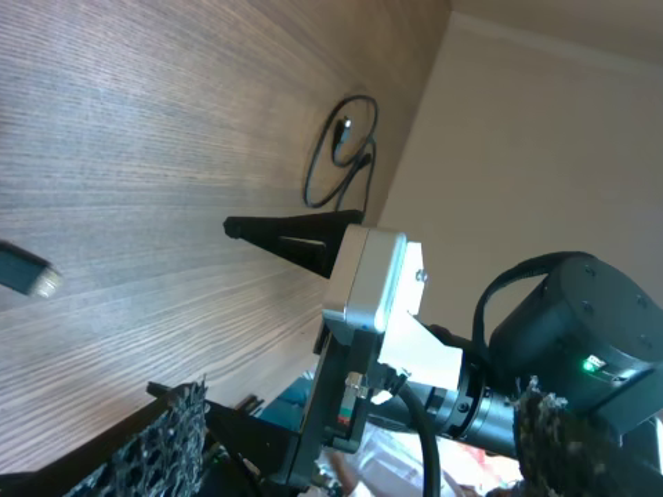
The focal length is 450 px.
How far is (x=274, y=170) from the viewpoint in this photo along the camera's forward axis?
492 mm

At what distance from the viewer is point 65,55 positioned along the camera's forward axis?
0.249 m

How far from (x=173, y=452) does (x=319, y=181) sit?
54.4 cm

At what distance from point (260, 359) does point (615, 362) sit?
0.558 meters

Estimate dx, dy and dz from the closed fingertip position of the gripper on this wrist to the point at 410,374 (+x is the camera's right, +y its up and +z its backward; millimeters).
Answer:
(23, -13, -70)

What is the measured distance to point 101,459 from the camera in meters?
0.066

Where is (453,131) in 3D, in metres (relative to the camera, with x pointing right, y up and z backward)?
(0.255, 0.242, -0.912)

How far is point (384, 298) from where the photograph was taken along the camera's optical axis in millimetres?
159

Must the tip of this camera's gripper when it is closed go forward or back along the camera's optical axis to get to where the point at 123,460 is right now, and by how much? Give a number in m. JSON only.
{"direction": "back", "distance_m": 0.024}

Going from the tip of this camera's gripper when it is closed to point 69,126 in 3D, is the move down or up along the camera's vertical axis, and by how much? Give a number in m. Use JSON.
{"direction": "up", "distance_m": 0.104}

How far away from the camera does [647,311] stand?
18.8 cm

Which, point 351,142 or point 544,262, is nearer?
point 544,262

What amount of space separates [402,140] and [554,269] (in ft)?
2.478

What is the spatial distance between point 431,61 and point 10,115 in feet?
2.620

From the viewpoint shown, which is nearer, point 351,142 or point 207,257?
point 207,257

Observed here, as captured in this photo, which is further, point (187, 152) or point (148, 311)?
point (148, 311)

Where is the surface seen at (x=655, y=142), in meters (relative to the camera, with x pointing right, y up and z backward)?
(0.597, 0.195, -0.775)

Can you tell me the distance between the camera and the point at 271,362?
720mm

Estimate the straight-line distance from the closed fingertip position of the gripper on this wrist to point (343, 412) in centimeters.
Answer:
11.6

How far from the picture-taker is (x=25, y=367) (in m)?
0.305

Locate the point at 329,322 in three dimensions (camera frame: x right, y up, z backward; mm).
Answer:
(0, -27, -167)

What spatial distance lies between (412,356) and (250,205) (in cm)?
34.8

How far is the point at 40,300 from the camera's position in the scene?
295mm

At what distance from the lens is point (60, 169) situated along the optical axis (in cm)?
27.2

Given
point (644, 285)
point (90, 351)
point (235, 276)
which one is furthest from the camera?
point (644, 285)

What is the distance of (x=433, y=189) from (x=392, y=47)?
0.350 meters

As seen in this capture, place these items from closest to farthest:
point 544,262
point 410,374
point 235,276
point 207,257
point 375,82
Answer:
1. point 410,374
2. point 544,262
3. point 207,257
4. point 235,276
5. point 375,82
